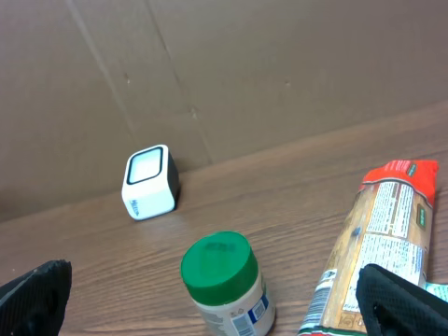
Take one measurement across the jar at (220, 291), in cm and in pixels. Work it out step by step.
True size ~ 6.0 cm
Edge pixels: (194, 302), (261, 275)
Size in the image = sqrt((261 - 194)**2 + (302 - 275)**2) = 72 px
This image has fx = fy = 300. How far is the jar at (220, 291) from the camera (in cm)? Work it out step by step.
Depth = focal length * true size / size in the image = 300 * 6.0 / 72 = 25.0 cm
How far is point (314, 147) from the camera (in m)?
0.559
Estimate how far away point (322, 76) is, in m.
0.544
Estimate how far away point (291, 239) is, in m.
0.368
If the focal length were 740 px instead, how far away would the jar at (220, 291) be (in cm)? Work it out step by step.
Depth = focal length * true size / size in the image = 740 * 6.0 / 72 = 61.7 cm
